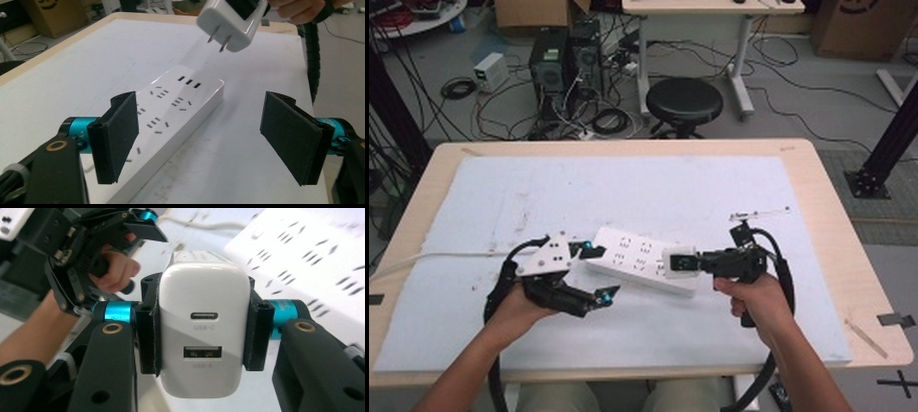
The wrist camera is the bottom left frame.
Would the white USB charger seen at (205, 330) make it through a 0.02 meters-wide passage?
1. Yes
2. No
2
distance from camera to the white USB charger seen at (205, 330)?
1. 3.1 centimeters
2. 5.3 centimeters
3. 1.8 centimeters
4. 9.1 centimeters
4
